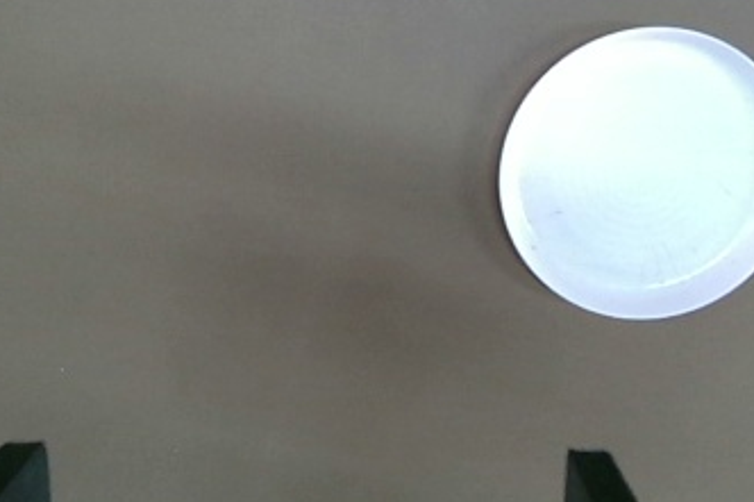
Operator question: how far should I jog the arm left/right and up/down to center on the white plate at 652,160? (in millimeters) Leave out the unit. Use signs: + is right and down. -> [190, -9]
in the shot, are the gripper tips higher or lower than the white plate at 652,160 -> lower
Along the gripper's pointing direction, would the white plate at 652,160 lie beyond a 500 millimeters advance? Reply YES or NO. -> NO
